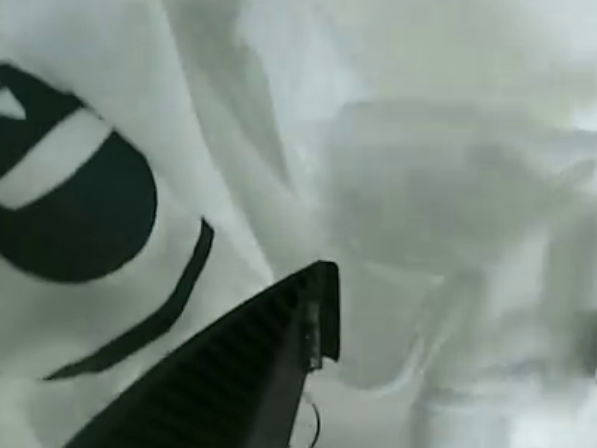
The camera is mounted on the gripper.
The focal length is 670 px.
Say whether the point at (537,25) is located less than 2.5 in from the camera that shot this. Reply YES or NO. NO
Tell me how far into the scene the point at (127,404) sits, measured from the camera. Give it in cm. 9.3 cm
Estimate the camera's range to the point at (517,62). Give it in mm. 164 mm
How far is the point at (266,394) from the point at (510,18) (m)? 0.113 m
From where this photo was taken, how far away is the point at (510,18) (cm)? 16.0 cm
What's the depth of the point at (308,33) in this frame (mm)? 164 mm
